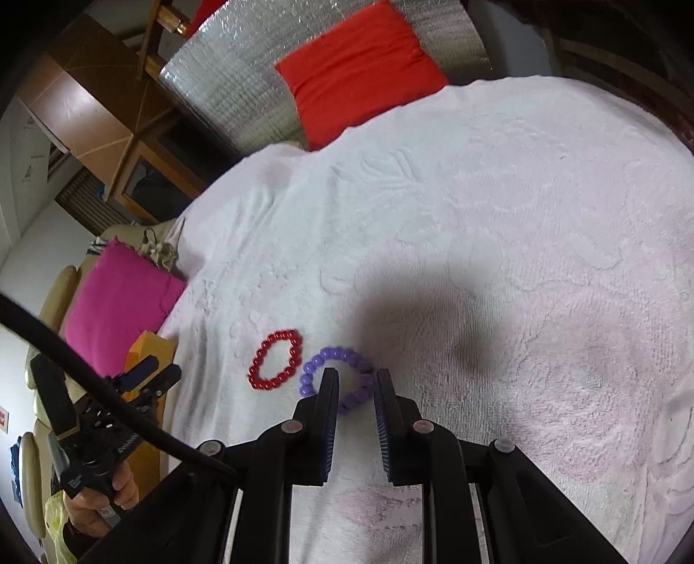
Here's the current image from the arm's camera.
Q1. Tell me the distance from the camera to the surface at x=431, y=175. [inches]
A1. About 9.6 in

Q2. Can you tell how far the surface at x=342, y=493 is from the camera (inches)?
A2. About 5.5 in

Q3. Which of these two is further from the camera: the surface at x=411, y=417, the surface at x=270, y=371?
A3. The surface at x=270, y=371

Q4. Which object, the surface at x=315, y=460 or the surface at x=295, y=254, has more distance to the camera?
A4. The surface at x=295, y=254

